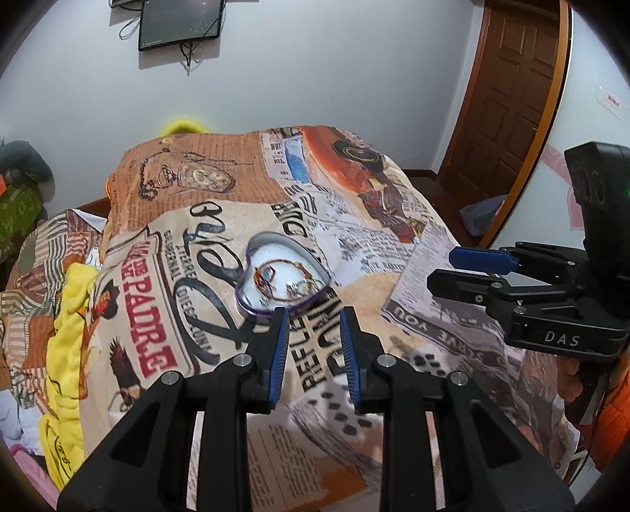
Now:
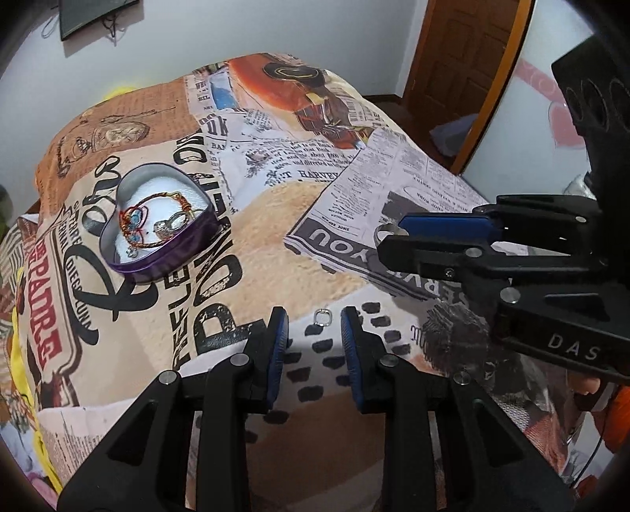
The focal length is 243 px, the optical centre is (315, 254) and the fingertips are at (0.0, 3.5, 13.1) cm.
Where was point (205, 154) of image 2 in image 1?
[305, 229]
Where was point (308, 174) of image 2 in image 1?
[388, 265]
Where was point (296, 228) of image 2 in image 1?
[386, 305]
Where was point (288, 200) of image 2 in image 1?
[380, 286]
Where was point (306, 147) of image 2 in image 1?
[382, 241]
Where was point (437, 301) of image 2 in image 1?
[464, 356]
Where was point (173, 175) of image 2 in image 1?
[290, 246]
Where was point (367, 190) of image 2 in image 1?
[422, 280]
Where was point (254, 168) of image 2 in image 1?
[347, 252]
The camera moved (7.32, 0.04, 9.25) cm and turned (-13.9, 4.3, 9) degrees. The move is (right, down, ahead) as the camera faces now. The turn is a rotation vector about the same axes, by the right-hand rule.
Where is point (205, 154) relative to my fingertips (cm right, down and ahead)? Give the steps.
Match in image 1: (305, 229)
Lens distortion: too large to triangulate
Estimated depth ≈ 24.2 cm
Right of the camera ≈ -12.7 cm
Down from the camera ≈ -11.5 cm
Offset = (right, down, depth) − fingertips = (-12.7, -11.5, 24.2) − (0.0, 3.5, 13.1) = (-12.7, -15.0, 11.1) cm
Between the fingers? no
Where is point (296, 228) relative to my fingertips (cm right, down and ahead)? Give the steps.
Match in image 1: (386, 305)
Lens distortion: small
Without the rotation = (386, 305) rotated by (13.9, -4.3, -9) degrees = (368, 235)
Disparity in x = 368 − 296 = 72 px
Pixels from centre = 368 − 315 = 53 px
Depth = (focal length × move right − pixels from centre × move ahead) / disparity = (243 × 7.32 − 53 × 9.25) / 72 = (1778.76 − 490.25) / 72 = 1288.51 / 72 = 17.9 cm
Right of the camera = (x − centre x) × depth / focal length = (296 − 315) × 17.9 / 243 = -1.4 cm
Down from the camera = (y − centre y) × depth / focal length = (228 − 254) × 17.9 / 243 = -1.9 cm
Offset = (right, down, depth) − fingertips = (-1.4, -1.9, 17.9) − (0.0, 3.5, 13.1) = (-1.4, -5.4, 4.8) cm
Between the fingers? no
